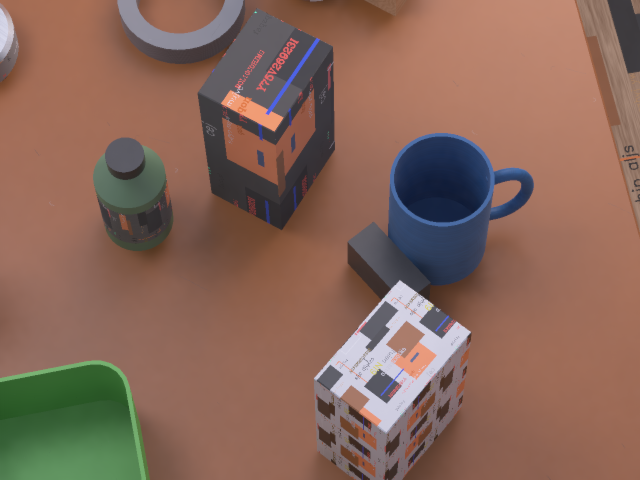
Input: Estimate how far the block at [383, 263] lies from the mug at [447, 195] in the physical scene. Use metres. No need to be exact. Digits only.
Output: 0.1
Input: Looking at this photo, what's the depth of the mug at [447, 195] in metres? No need to be exact. Digits only.
Output: 1.7
Input: Can you tell me which is farther away, the bottle at [133, 195] or point [629, 87]?
Output: point [629, 87]
Input: How far is the block at [383, 263] from me, looking through this camera in metres? No need to be exact. Digits only.
Output: 1.6
Input: Camera distance of the box at [391, 387] in metres? No need to be exact. Digits only.
Output: 1.4
